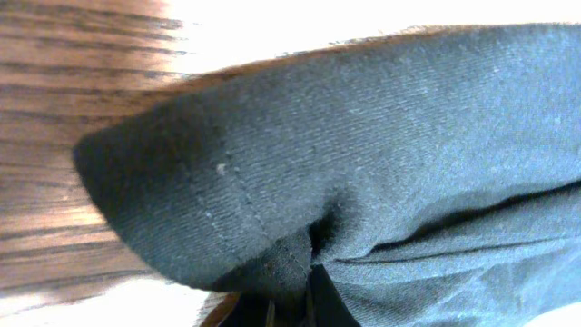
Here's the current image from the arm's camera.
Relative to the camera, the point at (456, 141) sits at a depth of 90 millimeters.
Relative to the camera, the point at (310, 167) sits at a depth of 72 millimeters.
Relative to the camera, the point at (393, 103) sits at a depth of 75 millimeters.
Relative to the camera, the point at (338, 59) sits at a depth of 70 millimeters.
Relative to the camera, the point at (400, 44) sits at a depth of 75 millimeters.
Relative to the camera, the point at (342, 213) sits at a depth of 83 millimeters.
